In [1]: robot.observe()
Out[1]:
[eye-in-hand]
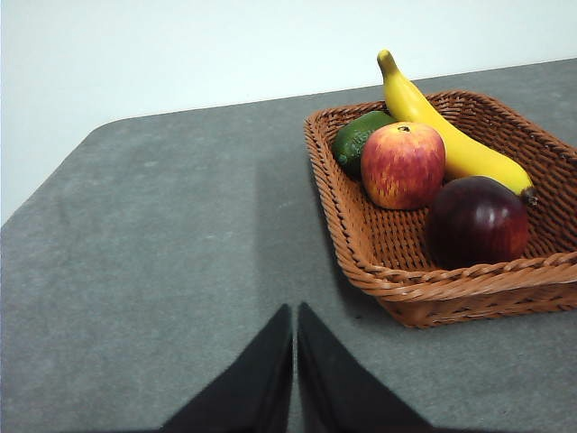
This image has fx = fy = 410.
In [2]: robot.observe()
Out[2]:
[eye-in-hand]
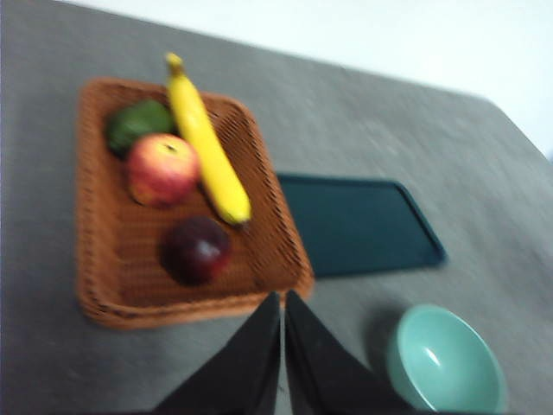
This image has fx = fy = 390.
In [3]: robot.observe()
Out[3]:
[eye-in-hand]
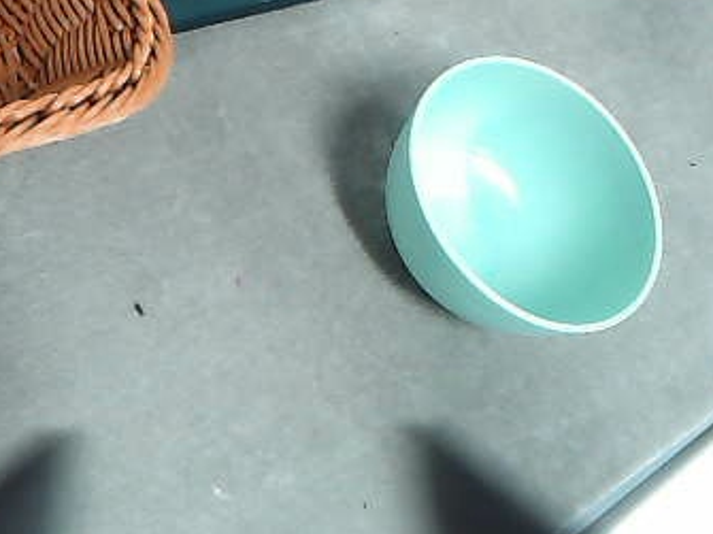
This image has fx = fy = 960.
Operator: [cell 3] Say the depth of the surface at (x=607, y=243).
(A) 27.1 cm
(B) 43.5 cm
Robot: (B)
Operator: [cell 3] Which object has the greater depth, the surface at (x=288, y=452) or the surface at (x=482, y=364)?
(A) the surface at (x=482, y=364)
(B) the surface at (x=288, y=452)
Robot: (A)
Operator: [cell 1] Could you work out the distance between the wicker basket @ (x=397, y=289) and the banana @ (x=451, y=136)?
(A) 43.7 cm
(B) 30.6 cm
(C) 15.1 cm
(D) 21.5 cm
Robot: (D)
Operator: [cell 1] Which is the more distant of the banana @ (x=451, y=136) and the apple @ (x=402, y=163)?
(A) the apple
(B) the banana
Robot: (B)
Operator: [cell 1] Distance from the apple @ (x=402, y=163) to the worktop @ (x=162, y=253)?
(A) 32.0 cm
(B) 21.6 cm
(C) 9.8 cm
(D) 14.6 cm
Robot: (B)
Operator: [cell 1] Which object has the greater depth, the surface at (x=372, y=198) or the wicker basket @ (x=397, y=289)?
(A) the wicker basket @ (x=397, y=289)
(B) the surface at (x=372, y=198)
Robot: (B)
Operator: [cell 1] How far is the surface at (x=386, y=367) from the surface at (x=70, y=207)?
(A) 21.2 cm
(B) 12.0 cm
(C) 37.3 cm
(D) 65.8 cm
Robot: (C)
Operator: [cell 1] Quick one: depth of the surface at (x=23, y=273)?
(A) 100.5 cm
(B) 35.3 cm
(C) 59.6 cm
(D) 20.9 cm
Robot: (B)
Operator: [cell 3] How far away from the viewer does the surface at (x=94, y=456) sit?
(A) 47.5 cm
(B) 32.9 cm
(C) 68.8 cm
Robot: (B)
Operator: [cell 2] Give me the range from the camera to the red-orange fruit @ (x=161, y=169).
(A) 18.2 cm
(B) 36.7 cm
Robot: (B)
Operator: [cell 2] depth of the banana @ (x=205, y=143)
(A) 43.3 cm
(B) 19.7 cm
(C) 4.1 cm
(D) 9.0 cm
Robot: (A)
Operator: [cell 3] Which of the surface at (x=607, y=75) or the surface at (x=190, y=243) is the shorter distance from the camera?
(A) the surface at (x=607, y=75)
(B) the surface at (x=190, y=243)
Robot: (B)
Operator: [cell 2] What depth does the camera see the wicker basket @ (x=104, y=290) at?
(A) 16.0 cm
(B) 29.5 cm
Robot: (B)
